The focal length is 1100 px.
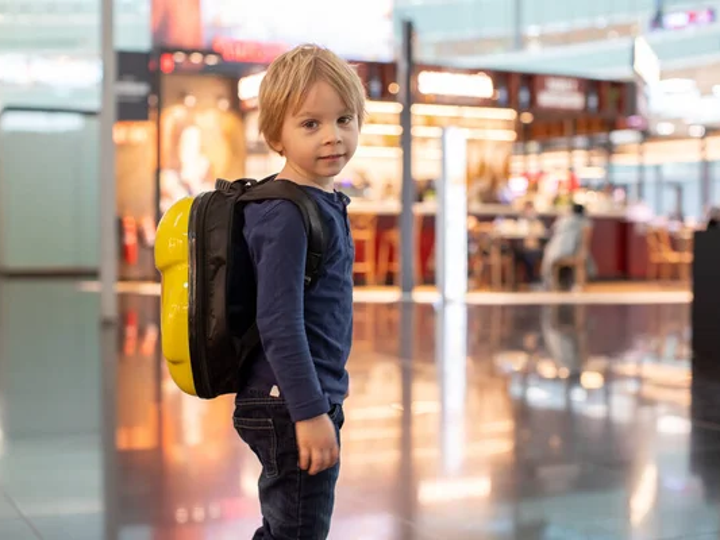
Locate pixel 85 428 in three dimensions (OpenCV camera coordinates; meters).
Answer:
(-1.02, 0.59, 4.10)

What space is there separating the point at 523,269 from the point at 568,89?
3.34 m

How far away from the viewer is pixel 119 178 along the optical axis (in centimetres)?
1703

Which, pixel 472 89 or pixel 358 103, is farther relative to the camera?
pixel 472 89

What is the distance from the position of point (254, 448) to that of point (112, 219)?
6946 millimetres

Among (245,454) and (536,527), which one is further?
(245,454)

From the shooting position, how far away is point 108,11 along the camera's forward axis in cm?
811

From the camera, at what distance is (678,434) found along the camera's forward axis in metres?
4.11

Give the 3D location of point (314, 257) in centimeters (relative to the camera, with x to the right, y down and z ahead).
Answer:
(-7, -2, 157)

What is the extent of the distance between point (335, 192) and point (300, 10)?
1892 centimetres

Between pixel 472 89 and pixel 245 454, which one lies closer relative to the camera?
pixel 245 454

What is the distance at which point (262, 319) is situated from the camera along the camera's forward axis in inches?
59.8

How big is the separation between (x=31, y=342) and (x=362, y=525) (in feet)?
16.5

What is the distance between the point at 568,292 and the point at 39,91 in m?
10.6

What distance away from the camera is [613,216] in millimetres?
17857

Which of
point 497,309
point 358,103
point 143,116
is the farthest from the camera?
point 143,116

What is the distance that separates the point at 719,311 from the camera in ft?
21.9

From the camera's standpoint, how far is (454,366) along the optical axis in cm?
611

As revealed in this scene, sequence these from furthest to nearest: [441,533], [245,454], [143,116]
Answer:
[143,116], [245,454], [441,533]

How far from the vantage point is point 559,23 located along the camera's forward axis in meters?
31.8

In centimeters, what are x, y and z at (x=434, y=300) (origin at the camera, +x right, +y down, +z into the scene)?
(84, 34, 1249)

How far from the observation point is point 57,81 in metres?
19.7

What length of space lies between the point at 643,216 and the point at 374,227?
490 centimetres
